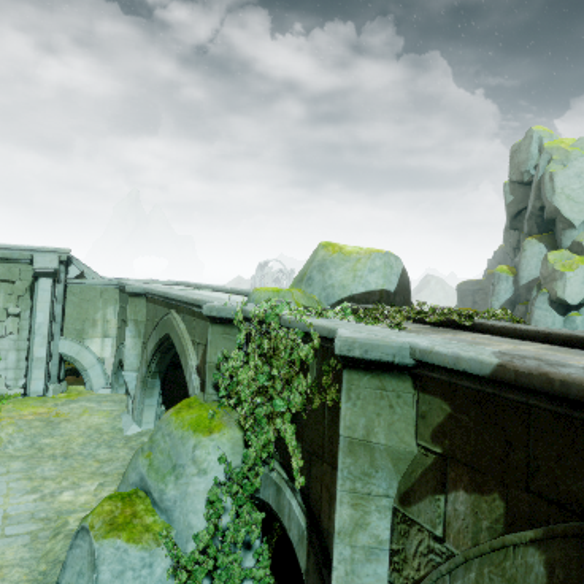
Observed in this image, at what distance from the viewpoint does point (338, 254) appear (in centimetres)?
1398

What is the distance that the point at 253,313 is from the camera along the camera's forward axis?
29.8 feet

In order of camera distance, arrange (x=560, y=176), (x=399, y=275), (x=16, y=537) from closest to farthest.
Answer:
(x=16, y=537) → (x=399, y=275) → (x=560, y=176)

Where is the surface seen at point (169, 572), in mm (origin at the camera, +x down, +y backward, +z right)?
(4606, -8990, -1964)

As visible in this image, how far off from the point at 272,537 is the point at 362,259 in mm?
7187

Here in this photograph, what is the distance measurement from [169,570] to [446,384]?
634 cm

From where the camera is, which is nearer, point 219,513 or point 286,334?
point 286,334

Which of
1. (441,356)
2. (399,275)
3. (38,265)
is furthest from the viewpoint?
(38,265)

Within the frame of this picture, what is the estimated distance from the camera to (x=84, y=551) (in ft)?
30.2

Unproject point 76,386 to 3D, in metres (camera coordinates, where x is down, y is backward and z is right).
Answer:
(4.17, -24.28, -9.51)

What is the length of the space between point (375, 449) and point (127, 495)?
5.72m

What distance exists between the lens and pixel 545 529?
13.3 ft

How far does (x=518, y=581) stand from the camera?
4278 millimetres

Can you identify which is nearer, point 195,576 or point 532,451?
point 532,451

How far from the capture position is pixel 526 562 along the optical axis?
421 centimetres

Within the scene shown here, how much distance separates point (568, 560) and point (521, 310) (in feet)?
131

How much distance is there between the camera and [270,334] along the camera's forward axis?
9202 millimetres

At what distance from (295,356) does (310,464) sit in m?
1.61

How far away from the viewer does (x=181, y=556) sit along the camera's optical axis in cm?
903

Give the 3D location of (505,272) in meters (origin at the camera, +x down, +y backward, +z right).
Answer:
(-1.74, -42.30, 18.62)

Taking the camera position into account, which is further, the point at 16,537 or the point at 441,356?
the point at 16,537

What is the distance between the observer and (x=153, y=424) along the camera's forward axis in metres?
18.6

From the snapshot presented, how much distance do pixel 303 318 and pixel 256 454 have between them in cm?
298
